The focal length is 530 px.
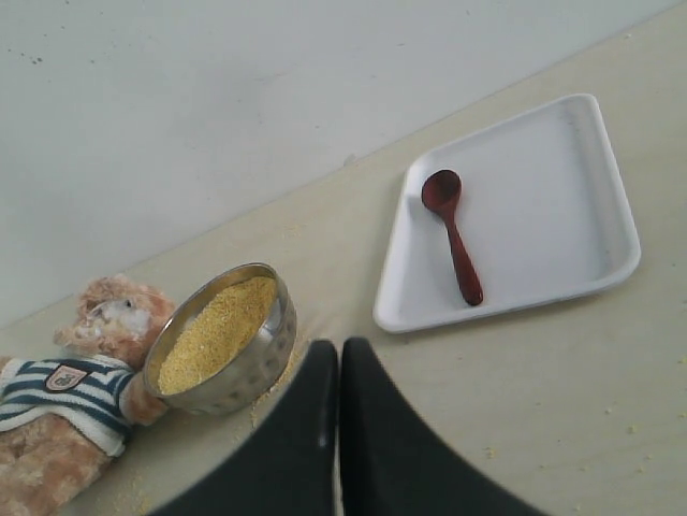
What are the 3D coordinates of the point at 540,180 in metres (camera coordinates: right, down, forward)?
(0.173, -0.048, 0.459)

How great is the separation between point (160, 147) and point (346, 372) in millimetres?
698

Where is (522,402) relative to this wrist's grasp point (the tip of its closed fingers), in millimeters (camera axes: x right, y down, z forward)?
(106, 65, 190)

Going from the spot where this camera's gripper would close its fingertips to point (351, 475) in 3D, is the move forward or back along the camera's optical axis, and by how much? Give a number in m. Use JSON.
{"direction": "back", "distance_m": 0.031}

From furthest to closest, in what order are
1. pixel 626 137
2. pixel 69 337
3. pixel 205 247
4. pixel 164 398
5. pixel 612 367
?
1. pixel 205 247
2. pixel 69 337
3. pixel 626 137
4. pixel 164 398
5. pixel 612 367

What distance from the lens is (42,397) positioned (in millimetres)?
441

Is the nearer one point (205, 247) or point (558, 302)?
point (558, 302)

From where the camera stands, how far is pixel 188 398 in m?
0.399

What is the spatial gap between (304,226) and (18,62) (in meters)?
0.416

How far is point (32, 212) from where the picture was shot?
832mm

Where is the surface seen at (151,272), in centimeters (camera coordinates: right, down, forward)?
(-29.1, 5.7, 81.9)

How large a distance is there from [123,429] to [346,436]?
44.0cm

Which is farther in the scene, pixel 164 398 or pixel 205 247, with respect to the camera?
pixel 205 247

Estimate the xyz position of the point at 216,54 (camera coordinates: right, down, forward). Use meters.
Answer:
(-0.150, -0.218, 0.638)

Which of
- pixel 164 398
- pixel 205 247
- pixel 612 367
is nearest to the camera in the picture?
pixel 612 367

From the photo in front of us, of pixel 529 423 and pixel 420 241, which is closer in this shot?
pixel 529 423

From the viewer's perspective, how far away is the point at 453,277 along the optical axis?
424 mm

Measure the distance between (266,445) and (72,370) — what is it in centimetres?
46.2

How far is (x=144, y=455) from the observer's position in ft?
1.546

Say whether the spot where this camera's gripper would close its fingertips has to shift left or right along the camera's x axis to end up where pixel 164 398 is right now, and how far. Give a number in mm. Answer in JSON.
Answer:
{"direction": "left", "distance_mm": 133}

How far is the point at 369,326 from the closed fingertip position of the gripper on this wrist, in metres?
0.321

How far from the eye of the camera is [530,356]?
1.088 ft

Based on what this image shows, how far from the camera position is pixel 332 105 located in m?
0.669

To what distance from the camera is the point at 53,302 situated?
0.961m

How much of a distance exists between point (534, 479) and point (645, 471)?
0.052 metres

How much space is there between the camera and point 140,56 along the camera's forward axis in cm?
65.1

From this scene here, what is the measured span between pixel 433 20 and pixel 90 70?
425 mm
